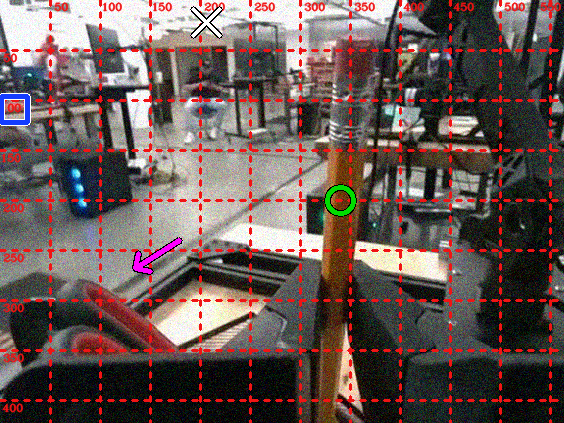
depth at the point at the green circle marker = 0.3 feet
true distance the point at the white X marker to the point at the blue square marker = 9.0 feet
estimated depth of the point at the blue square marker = 9.7 feet
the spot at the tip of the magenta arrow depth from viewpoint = 7.4 feet
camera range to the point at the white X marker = 16.0 feet
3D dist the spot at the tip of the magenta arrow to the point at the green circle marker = 7.8 feet
